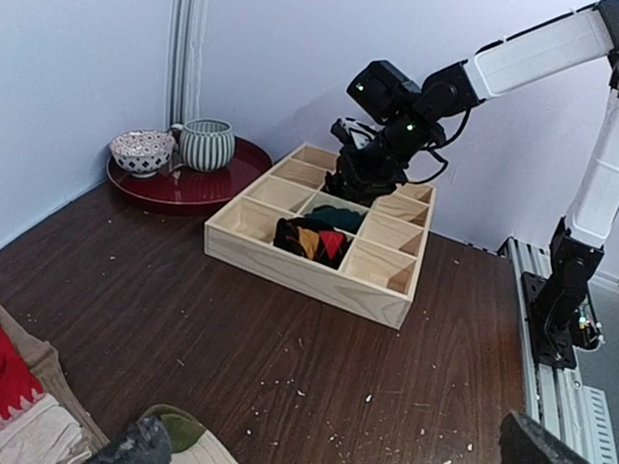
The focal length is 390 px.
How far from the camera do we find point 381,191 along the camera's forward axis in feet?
1.860

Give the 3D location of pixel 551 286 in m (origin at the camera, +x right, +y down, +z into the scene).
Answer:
(0.336, 0.075, 0.466)

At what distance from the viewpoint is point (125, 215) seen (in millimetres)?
549

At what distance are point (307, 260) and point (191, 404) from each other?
20.7 cm

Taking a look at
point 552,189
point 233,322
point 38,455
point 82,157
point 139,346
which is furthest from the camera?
point 552,189

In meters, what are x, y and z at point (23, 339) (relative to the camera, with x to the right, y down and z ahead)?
(-0.293, 0.106, 0.315)

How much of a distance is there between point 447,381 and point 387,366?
72 millimetres

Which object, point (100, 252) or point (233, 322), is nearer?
point (233, 322)

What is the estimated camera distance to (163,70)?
70.6 cm

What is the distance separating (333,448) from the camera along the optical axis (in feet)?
1.028

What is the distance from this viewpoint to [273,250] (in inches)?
18.10

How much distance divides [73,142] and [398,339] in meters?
0.569

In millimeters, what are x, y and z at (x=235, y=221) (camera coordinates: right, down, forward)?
(-106, -15, 549)

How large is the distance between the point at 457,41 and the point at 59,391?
2.349 ft

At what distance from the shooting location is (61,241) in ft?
1.560

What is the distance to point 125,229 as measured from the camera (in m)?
0.521

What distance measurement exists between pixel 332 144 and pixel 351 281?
373mm

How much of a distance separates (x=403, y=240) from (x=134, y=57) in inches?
22.13

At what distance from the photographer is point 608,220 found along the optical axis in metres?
0.378

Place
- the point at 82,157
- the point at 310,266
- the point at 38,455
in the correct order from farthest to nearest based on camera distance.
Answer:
the point at 82,157 > the point at 310,266 > the point at 38,455

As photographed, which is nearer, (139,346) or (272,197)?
(139,346)

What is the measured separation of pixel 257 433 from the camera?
12.41 inches
